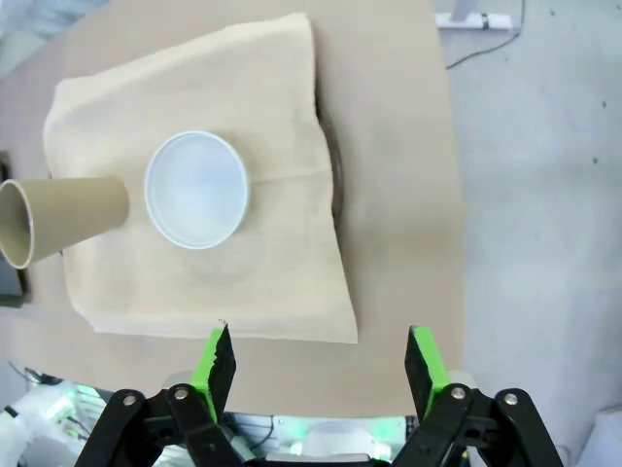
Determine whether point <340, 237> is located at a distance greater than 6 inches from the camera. Yes
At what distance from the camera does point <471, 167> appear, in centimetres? 117.5 centimetres
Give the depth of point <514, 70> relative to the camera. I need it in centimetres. 105.1 centimetres
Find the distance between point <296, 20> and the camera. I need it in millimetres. 312 millimetres
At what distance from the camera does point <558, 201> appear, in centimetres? 111.9 centimetres
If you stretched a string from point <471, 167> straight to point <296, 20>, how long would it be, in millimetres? 1046 millimetres
